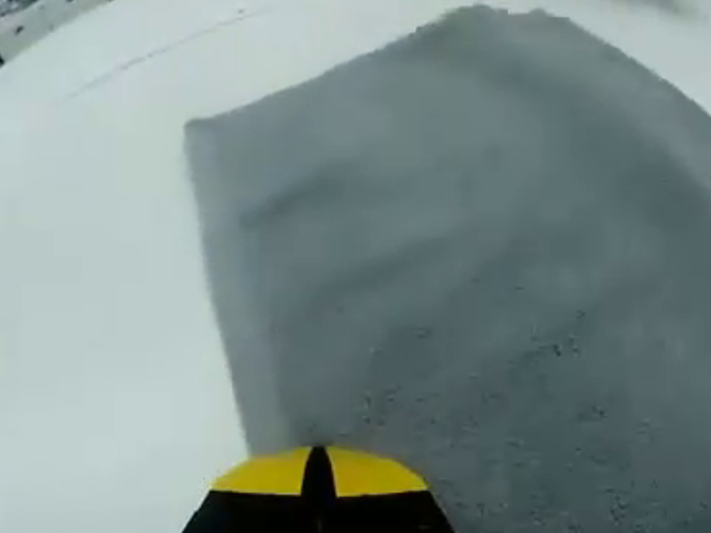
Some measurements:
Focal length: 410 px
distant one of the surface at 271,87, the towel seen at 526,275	surface at 271,87
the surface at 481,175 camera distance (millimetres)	180
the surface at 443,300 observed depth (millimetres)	146
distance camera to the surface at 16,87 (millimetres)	456
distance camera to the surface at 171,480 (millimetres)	119
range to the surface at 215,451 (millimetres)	125
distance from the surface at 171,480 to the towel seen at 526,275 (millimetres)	151
